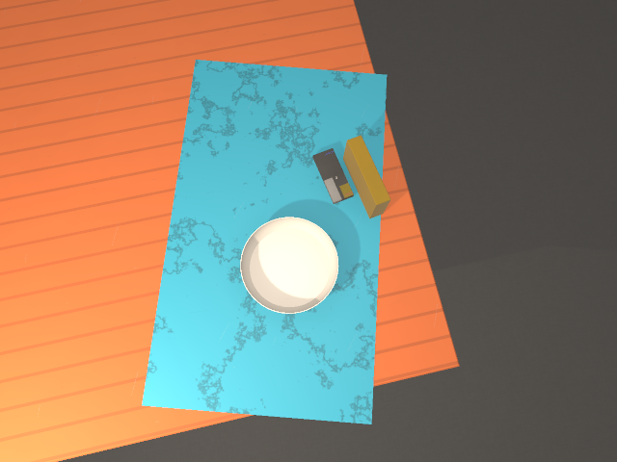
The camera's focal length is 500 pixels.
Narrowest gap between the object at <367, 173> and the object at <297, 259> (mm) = 75 mm
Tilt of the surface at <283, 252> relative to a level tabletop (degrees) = 0°
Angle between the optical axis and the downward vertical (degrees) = 15°
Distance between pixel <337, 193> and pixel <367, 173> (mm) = 75 mm
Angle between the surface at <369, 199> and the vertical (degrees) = 2°
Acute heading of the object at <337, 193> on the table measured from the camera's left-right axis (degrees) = 68°
